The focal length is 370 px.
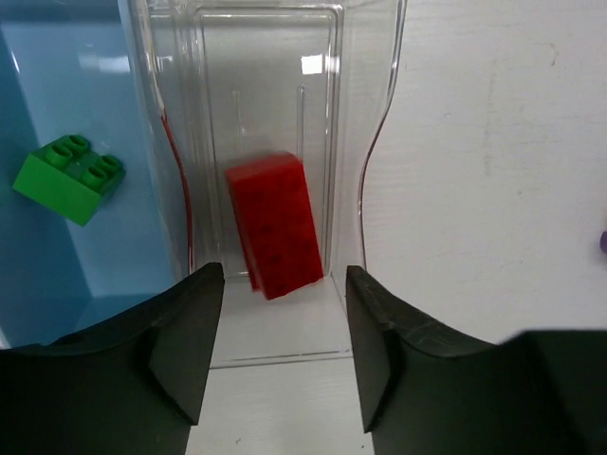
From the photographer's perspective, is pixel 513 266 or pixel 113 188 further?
pixel 513 266

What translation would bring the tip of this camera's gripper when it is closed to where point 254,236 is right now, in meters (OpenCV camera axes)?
(-0.015, -0.014, 0.031)

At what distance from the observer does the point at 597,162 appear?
22.3 cm

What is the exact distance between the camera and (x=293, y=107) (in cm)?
18.7

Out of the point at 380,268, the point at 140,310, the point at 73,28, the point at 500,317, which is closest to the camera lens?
the point at 140,310

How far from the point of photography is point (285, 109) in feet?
0.614

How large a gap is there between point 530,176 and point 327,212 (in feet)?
0.410

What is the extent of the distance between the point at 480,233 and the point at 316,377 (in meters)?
0.159

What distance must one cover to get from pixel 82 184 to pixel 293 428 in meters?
0.260

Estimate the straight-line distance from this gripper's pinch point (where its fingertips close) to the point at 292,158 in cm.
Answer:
6.3

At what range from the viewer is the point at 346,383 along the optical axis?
0.293 metres

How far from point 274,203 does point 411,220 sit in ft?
0.314

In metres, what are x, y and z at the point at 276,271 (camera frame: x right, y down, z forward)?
(-0.010, 0.021, 0.191)

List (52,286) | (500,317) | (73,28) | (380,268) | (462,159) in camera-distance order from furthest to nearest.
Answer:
1. (500,317)
2. (380,268)
3. (462,159)
4. (52,286)
5. (73,28)

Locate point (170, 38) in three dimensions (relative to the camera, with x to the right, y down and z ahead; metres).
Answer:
(-0.056, -0.086, 0.164)

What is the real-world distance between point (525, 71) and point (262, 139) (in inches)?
5.58

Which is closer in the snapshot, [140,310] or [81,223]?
[140,310]

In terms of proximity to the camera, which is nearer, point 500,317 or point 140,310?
point 140,310

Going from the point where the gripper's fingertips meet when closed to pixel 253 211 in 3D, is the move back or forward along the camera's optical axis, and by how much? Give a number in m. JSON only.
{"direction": "forward", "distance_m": 0.026}

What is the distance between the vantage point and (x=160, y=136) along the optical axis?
0.184 meters

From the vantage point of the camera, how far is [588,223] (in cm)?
24.4

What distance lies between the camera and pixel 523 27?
181 mm

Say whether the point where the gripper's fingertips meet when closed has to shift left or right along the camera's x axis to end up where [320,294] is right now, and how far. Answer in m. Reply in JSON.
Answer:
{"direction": "right", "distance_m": 0.021}

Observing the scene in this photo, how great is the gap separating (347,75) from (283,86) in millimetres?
32

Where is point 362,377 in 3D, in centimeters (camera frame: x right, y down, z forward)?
(2.0, 4.4, 11.2)

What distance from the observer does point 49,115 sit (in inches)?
6.82

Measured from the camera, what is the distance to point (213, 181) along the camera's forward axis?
200 millimetres
